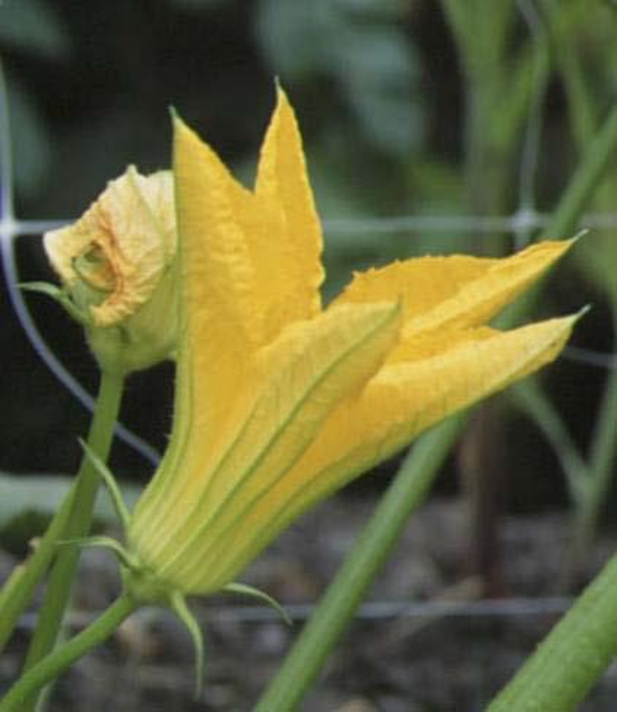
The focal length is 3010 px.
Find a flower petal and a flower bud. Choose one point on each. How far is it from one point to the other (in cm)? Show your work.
Flower petal: at (395, 420), depth: about 76.3 cm
Flower bud: at (123, 271), depth: about 81.1 cm
Gap across the image: about 8.2 cm
Depth gap = 81.1 - 76.3 = 4.8 cm
Total distance = sqrt(gap across the image^2 + depth gap^2) = sqrt(8.2^2 + 4.8^2) = 9.5 cm
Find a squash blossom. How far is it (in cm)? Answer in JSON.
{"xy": [303, 363], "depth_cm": 75.0}
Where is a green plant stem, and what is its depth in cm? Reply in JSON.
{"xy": [75, 524], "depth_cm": 84.5}
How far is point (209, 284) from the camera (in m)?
0.762
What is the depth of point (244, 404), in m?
0.776
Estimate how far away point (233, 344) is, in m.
0.770
